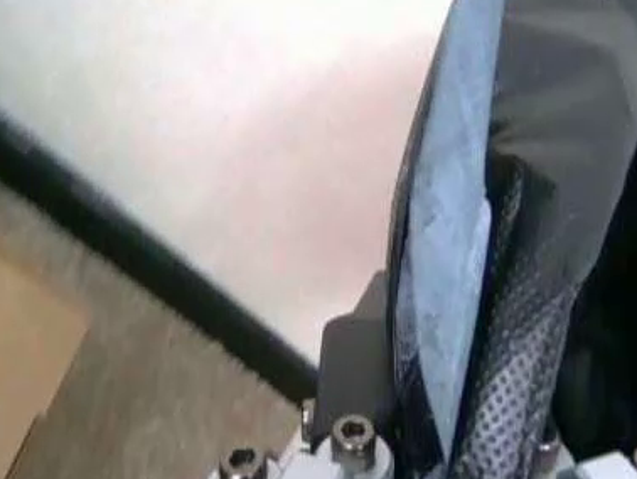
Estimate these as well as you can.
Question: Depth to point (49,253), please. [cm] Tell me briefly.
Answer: Seen from the camera, point (49,253) lies at a depth of 46.7cm.

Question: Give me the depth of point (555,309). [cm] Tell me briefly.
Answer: Along the camera's viewing axis, point (555,309) is 9.0cm out.

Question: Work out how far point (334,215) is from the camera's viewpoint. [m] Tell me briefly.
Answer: Measured from the camera, point (334,215) is 0.429m away.

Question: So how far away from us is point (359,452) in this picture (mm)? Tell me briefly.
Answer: The estimated depth of point (359,452) from the camera is 90mm.

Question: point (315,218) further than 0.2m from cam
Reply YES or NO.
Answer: YES

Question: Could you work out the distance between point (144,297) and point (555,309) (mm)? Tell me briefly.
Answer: Going straight from point (144,297) to point (555,309) covers 455mm.

